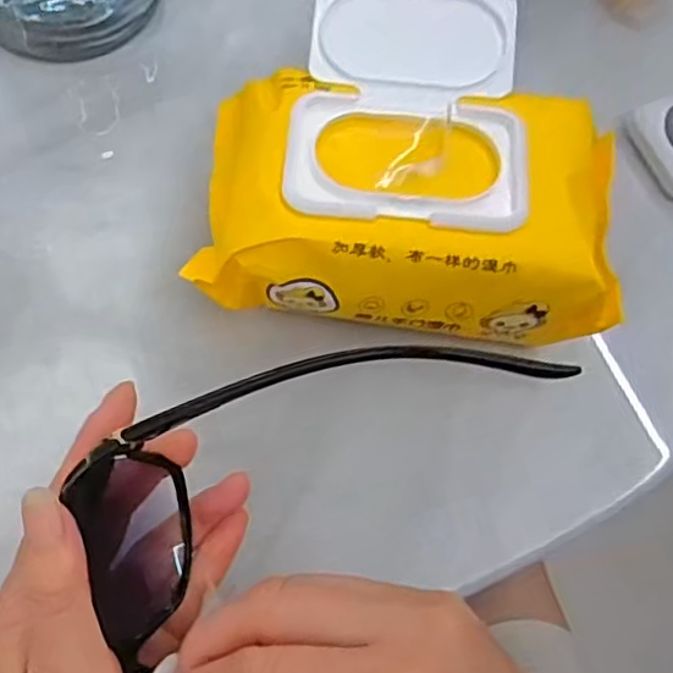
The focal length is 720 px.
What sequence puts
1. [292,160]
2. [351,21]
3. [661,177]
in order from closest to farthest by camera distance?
1. [292,160]
2. [351,21]
3. [661,177]

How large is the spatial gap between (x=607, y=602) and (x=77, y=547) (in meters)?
1.52

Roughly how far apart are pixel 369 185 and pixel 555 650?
423 millimetres

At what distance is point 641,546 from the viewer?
146.1cm

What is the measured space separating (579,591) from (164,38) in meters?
1.45

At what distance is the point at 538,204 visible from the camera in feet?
1.03

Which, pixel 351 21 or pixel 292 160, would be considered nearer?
pixel 292 160

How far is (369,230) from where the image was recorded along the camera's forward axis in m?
0.30

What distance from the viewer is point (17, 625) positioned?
0.20 meters

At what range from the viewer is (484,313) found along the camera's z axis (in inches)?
12.83

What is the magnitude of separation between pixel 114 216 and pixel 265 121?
3.57 inches

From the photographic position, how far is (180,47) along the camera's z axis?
1.338ft

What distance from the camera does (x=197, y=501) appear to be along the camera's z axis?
25.9 cm

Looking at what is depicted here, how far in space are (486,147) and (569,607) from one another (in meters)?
1.44

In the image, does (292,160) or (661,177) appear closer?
(292,160)

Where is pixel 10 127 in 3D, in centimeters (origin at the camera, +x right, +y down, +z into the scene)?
(-17.0, -10.6, 37.0)

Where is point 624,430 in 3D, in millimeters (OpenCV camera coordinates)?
(127, 46, 353)

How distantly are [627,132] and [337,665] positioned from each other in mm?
335

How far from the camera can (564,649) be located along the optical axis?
569mm

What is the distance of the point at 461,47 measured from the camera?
0.35m

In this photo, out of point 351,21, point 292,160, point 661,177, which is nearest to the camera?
point 292,160

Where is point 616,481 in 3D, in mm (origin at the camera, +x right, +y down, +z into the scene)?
(121, 68, 344)
